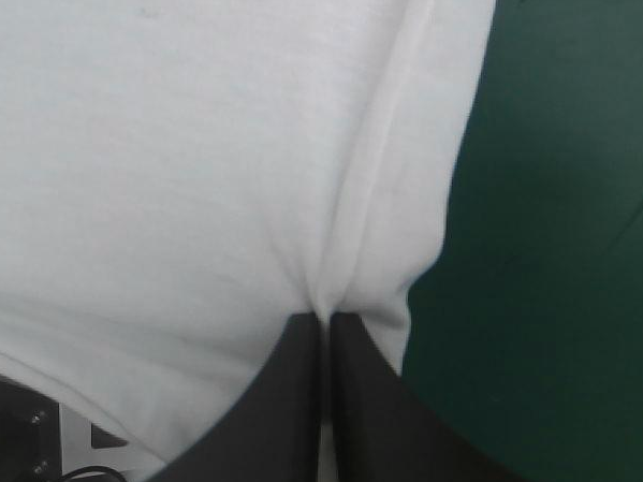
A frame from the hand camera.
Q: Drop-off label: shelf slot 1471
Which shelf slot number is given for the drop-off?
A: Slot 1471
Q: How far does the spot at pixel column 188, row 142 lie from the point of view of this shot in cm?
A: 15.3 cm
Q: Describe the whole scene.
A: A piece of white fabric fills much of the view, with folds running down towards a dark, blurry shape at the bottom edge, which is probably the gripper. A dark green surface shows on the right. In the bottom left corner there is a partly visible dark object with a thin dark curved line near it.
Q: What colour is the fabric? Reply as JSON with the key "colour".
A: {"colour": "white"}
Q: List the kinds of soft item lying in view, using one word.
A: Cloth
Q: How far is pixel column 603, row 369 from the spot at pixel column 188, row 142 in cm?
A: 14.6 cm
